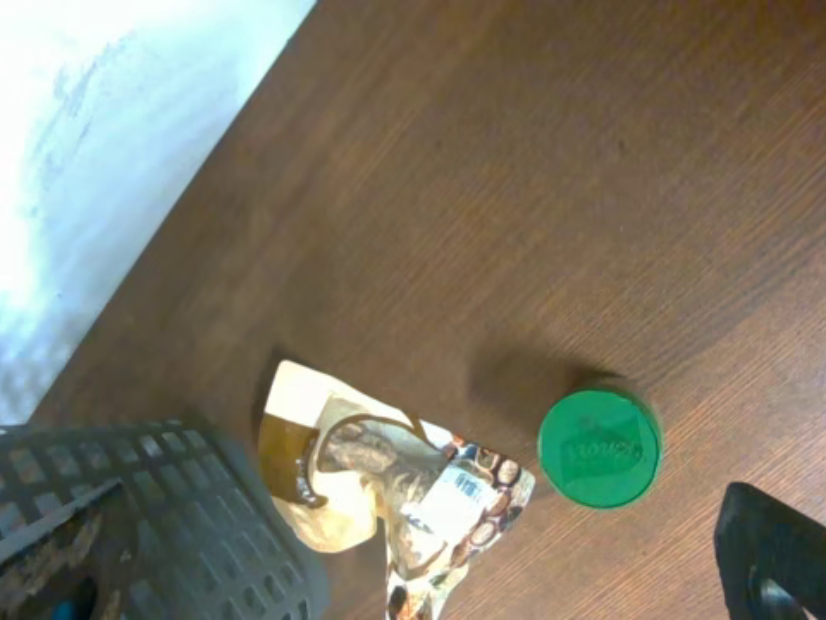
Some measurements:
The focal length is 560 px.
Using a camera-centered coordinate system with x right, y down, z forward, where is the green lid, in meters? (0.092, 0.073, 0.306)
